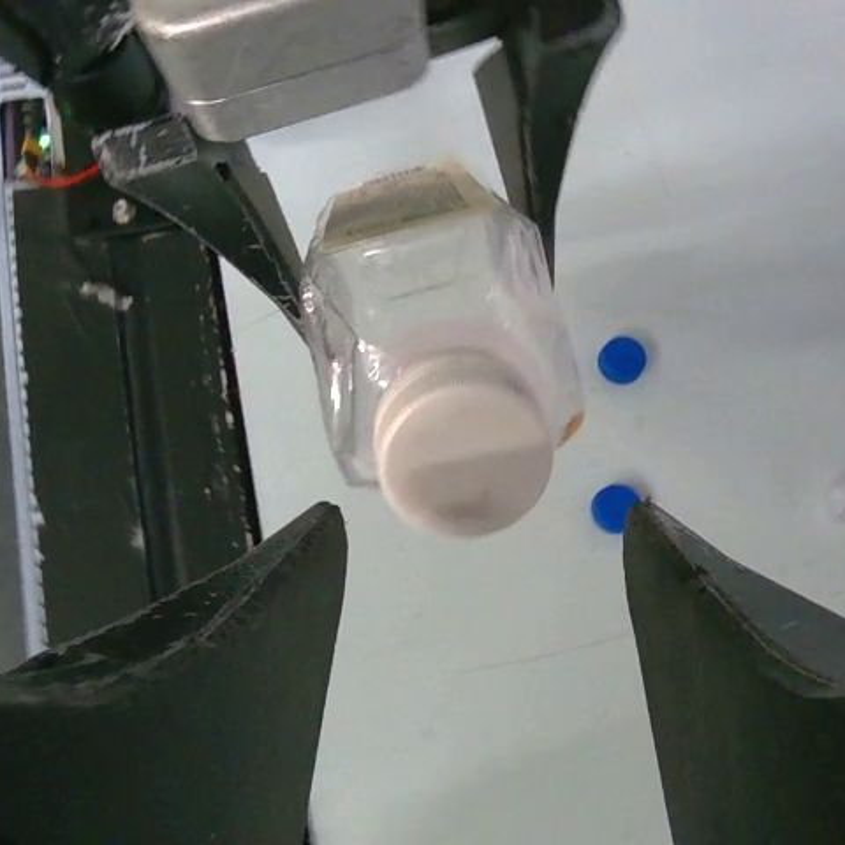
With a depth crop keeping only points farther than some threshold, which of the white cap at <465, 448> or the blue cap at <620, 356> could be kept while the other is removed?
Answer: The blue cap
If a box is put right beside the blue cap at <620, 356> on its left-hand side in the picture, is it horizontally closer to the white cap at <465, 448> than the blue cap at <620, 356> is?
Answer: Yes
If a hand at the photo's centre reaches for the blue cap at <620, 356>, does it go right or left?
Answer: Right
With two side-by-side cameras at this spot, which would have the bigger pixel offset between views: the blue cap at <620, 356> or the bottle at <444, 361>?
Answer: The bottle
